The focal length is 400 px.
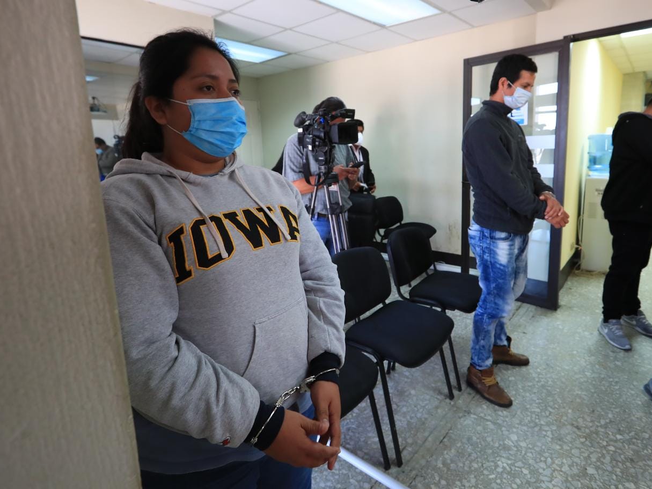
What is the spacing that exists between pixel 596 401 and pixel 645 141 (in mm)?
1573

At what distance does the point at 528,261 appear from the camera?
362 centimetres

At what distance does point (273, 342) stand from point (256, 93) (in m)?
6.05

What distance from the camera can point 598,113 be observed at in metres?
4.96

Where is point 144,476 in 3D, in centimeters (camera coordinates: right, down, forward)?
(-39, 50, 85)

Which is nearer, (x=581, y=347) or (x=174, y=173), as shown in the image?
(x=174, y=173)

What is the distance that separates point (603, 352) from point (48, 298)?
318 cm

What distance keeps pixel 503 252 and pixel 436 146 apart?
270cm

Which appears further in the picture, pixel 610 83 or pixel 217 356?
pixel 610 83

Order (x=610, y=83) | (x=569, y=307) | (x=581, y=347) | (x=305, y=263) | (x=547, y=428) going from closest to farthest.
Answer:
(x=305, y=263)
(x=547, y=428)
(x=581, y=347)
(x=569, y=307)
(x=610, y=83)

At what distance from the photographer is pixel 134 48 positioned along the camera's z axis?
303 centimetres

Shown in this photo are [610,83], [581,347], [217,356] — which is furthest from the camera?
[610,83]

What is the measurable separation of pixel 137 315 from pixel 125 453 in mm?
424

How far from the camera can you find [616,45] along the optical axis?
4.86 metres

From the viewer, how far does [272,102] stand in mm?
6059

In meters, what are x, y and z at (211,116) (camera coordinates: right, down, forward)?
(-0.26, -0.29, 0.90)

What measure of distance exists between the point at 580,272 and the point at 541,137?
5.83ft

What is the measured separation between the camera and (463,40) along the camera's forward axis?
4.10m

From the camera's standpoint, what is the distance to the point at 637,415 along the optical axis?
80.1 inches

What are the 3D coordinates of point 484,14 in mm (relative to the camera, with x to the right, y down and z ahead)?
(1425, -2061, 3575)

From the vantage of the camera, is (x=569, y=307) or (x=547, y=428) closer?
(x=547, y=428)

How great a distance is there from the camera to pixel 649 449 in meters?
1.81

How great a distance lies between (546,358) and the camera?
8.47ft
